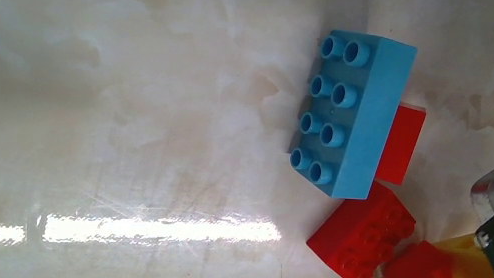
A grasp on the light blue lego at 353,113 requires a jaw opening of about 38 millimetres.
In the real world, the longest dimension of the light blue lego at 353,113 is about 63 millimetres.
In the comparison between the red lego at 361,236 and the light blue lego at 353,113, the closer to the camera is the light blue lego.
